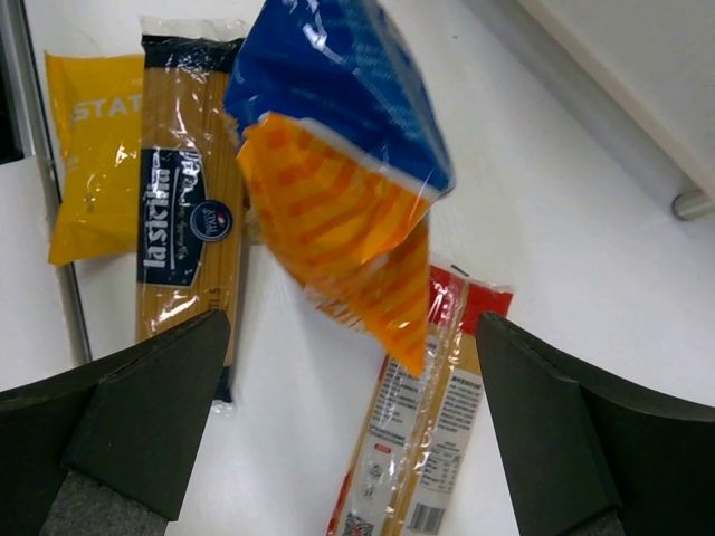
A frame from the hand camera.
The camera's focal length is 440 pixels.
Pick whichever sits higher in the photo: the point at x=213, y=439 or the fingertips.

The fingertips.

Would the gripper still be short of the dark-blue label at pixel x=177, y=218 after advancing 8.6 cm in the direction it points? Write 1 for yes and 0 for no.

1

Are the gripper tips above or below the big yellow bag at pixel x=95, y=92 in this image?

Below.

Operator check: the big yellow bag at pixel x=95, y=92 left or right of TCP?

Left.

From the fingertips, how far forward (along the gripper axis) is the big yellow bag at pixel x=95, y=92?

25.2 cm.

